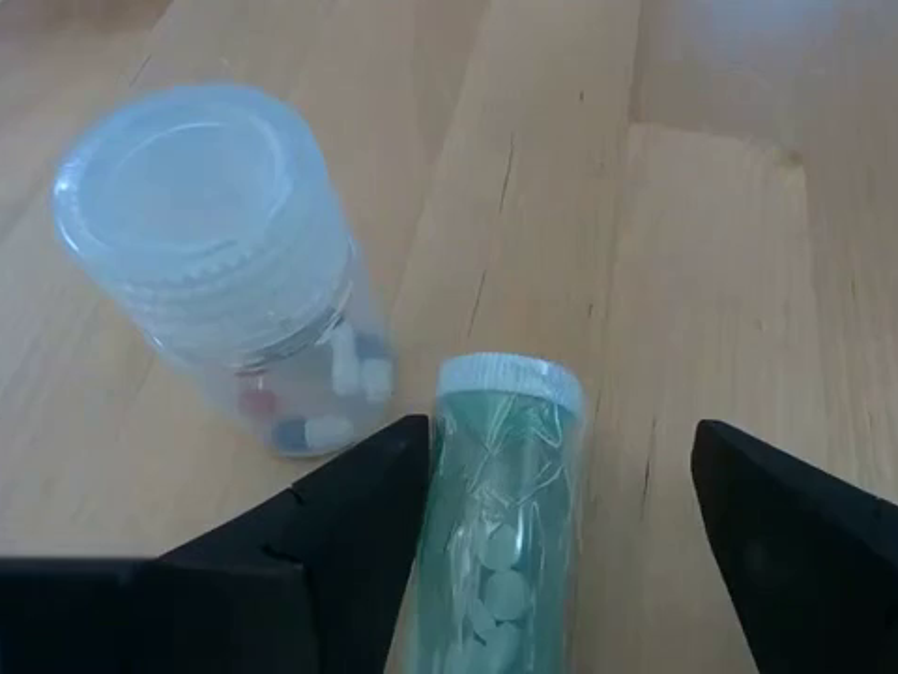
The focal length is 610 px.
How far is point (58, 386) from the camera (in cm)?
11.7
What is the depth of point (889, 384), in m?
0.118
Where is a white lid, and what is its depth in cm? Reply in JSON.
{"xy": [509, 373], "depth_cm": 10.1}
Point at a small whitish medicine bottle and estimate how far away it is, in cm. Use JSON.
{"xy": [197, 205], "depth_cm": 6.7}
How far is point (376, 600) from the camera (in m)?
0.075
